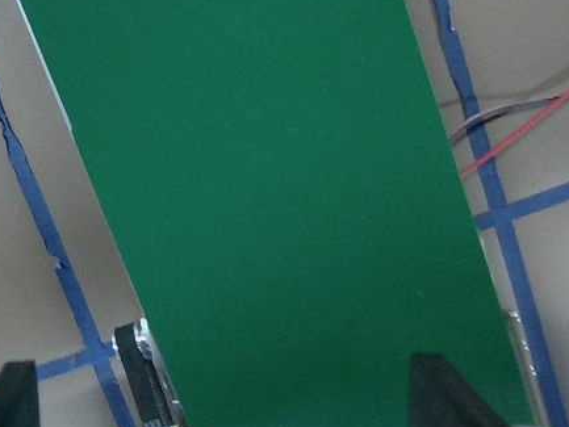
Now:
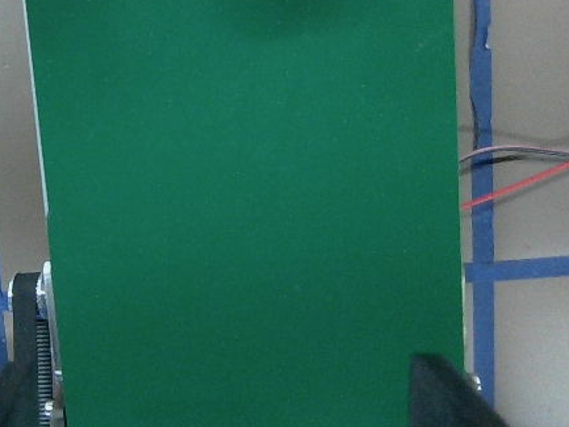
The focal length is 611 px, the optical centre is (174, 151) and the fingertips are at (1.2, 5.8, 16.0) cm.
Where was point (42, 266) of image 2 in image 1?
[137, 317]
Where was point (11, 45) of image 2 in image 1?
[52, 143]
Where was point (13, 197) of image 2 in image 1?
[91, 264]
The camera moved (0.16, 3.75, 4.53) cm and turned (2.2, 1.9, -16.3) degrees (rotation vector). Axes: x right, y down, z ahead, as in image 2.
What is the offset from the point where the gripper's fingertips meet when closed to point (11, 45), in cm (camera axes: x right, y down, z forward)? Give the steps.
Same point in image 1: (52, 143)
Lens distortion: small
With the camera's turn undone = (52, 143) rotated by (-2.2, -1.9, 16.3) degrees = (35, 129)
Shift in y = 129 - 45 = 84 px
Pixels from centre = 129 - 151 = -22 px
Depth = (focal length × move down - pixels from centre × move ahead) / shift = (611 × 3.75 - (-22) × 4.53) / 84 = (2291.25 - (-99.66)) / 84 = 2390.91 / 84 = 28.5 cm
Right of the camera = (x - centre x) × depth / focal length = (11 - 174) × 28.5 / 611 = -7.6 cm
Down from the camera = (y - centre y) × depth / focal length = (45 - 151) × 28.5 / 611 = -4.9 cm
From the fingertips = (right, down, depth) - fingertips = (-7.6, -4.9, 28.5) - (1.2, 5.8, 16.0) = (-8.8, -10.7, 12.5) cm
Would closing now pinch that exact spot? no
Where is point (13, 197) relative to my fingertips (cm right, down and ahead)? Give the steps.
Same point in image 1: (91, 264)
Lens distortion: small
With the camera's turn undone = (91, 264) rotated by (-2.2, -1.9, 16.3) degrees = (38, 258)
Shift in y = 258 - 197 = 61 px
Pixels from centre = 258 - 151 = 107 px
Depth = (focal length × move down - pixels from centre × move ahead) / shift = (611 × 3.75 - 107 × 4.53) / 61 = (2291.25 - 484.71) / 61 = 1806.54 / 61 = 29.6 cm
Right of the camera = (x - centre x) × depth / focal length = (13 - 174) × 29.6 / 611 = -7.8 cm
Down from the camera = (y - centre y) × depth / focal length = (197 - 151) × 29.6 / 611 = 2.2 cm
From the fingertips = (right, down, depth) - fingertips = (-7.8, 2.2, 29.6) - (1.2, 5.8, 16.0) = (-9.0, -3.6, 13.6) cm
Would closing now pinch that exact spot? no
